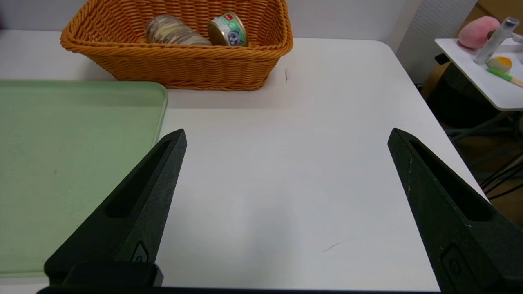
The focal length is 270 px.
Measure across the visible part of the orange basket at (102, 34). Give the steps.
Real span ≈ 28.3 cm
Edges: (61, 45), (292, 45)
Span in the image = 292 - 61 = 231 px
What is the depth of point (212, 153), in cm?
33.6
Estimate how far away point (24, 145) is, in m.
0.32
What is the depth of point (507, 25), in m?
0.86
